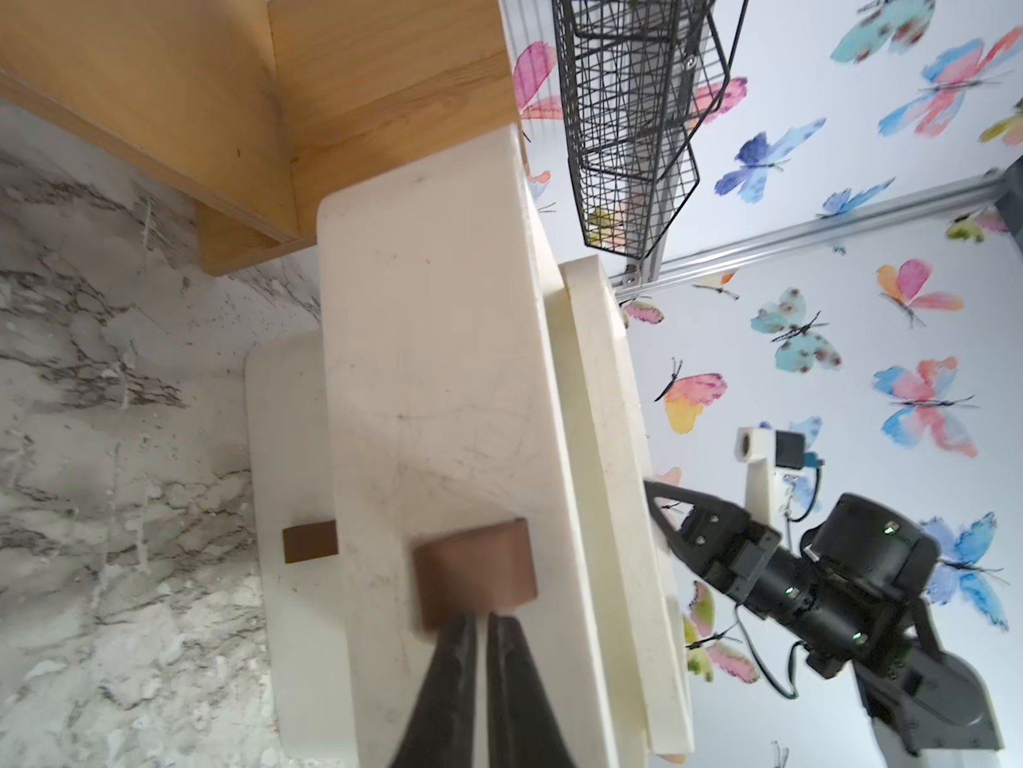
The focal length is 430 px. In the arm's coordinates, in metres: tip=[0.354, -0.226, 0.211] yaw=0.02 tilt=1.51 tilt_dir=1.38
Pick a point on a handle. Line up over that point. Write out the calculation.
Handle: pixel (476, 574)
Where the gripper would land: left of the picture
Offset right in the picture ≈ -0.011 m (measured in the arm's xy plane; from this camera angle, the point appears right of the landing spot)
Offset up in the picture ≈ 0.007 m
Picture right, in the arm's axes = (cos(yaw), sin(yaw)) = (cos(0.02), sin(0.02)) = (1.000, 0.020)
Picture up, in the arm's axes = (-sin(yaw), cos(yaw)) = (-0.020, 1.000)
Move = offset right × picture right + offset up × picture up = -0.011 × (1.000, 0.020) + 0.007 × (-0.020, 1.000) = (-0.011, 0.007) m
Goal = tip + move = (0.354, -0.226) + (-0.011, 0.007) = (0.343, -0.219) m
Distance to move = √((-0.011)² + 0.007²) = 0.013 m
Already lined up (within 0.02 m)? 0.013 < 0.02, so yes
